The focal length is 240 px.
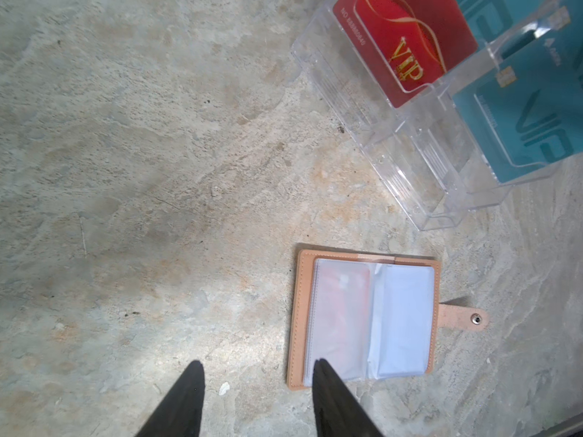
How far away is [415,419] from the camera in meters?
0.253

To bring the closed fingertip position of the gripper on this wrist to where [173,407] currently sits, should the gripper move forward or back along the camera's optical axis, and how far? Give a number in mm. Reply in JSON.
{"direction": "back", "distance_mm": 28}

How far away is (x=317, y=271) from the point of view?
198 millimetres

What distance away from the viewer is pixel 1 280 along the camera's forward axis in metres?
0.116

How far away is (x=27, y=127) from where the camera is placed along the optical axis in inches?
4.97

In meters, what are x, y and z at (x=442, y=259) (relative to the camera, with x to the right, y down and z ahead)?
(0.155, 0.042, 0.277)

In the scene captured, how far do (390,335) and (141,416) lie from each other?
20.9 centimetres

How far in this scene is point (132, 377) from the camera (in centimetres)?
14.4

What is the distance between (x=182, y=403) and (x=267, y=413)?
0.153 m

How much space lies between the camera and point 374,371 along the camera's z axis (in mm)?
229

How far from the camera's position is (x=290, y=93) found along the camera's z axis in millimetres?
205

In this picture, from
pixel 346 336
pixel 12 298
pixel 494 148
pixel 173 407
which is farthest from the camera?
pixel 494 148

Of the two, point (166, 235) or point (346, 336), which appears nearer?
point (166, 235)

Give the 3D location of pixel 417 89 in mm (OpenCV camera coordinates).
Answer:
(97, -94, 213)

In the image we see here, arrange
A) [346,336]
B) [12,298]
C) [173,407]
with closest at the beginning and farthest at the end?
[173,407]
[12,298]
[346,336]

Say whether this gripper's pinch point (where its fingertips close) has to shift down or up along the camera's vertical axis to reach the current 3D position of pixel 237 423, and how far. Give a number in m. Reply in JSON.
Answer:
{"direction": "down", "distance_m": 0.089}

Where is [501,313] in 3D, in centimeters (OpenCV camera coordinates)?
(24.2, 10.5, 31.7)

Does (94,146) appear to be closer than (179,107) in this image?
Yes

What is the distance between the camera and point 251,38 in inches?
7.54

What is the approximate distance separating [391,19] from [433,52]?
38 millimetres

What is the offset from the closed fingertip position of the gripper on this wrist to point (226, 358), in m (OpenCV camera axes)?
(-0.035, 0.042, 0.082)

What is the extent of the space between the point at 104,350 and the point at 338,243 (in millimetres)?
189

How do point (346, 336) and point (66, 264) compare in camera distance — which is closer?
point (66, 264)

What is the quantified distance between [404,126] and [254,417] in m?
0.275

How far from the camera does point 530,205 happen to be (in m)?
0.346

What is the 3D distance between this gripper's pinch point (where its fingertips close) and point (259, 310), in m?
0.096

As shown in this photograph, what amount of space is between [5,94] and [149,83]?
0.258ft
